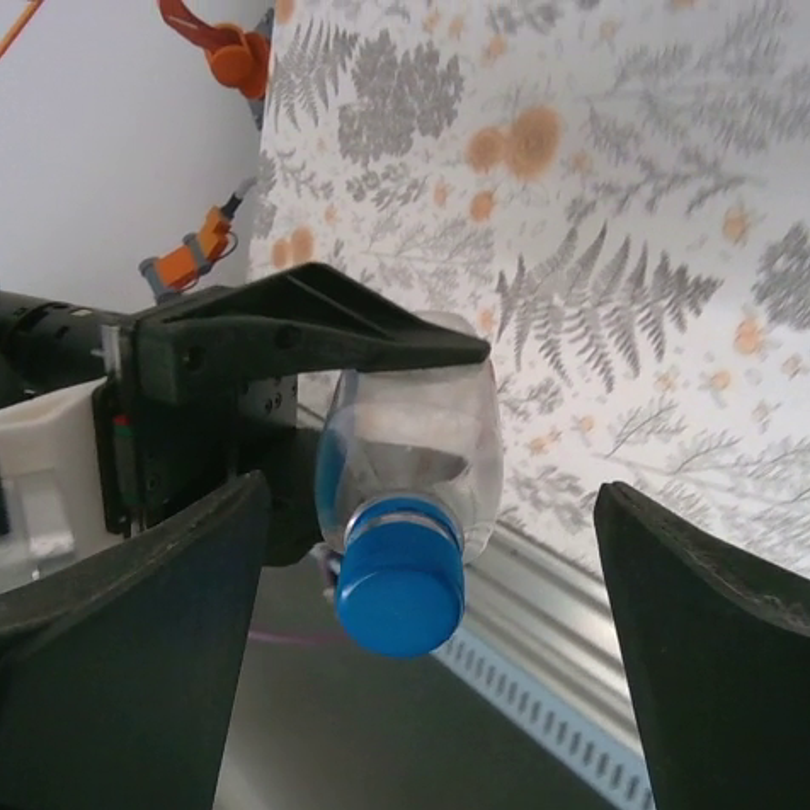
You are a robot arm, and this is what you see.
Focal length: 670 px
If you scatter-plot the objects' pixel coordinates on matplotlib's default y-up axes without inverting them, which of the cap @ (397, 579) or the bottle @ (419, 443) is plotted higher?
the cap
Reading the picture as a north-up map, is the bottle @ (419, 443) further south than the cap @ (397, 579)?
no
